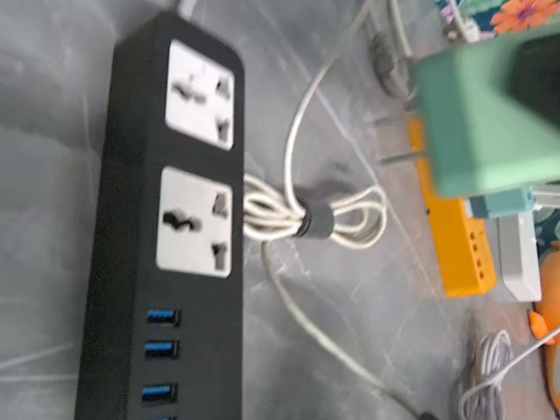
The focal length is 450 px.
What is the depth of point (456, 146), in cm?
12.9
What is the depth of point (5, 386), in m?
0.137
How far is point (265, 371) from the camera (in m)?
0.217
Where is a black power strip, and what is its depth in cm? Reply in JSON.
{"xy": [166, 154], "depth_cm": 16.3}
